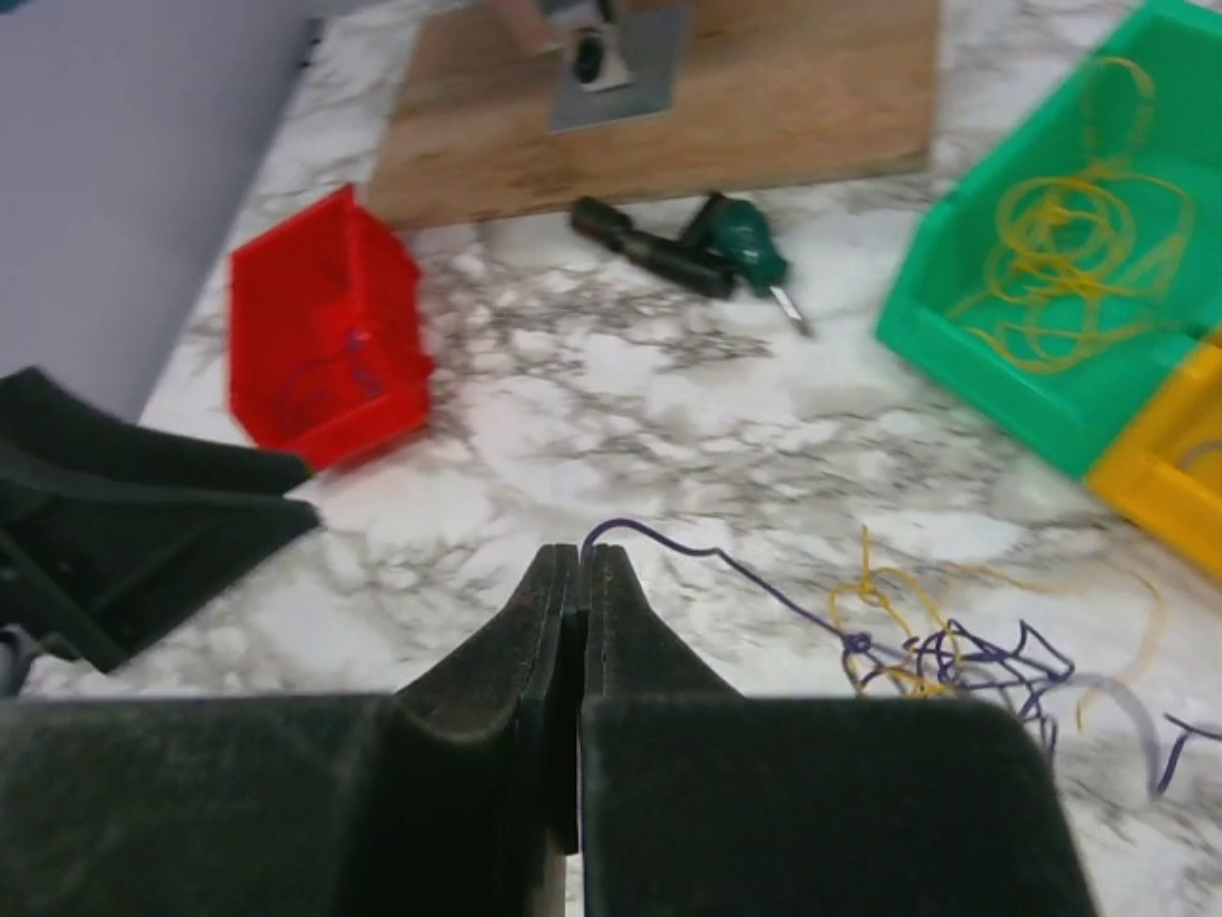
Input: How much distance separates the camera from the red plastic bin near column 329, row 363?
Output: 0.577 m
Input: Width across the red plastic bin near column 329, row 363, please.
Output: 0.130 m
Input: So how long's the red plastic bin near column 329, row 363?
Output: 0.183 m
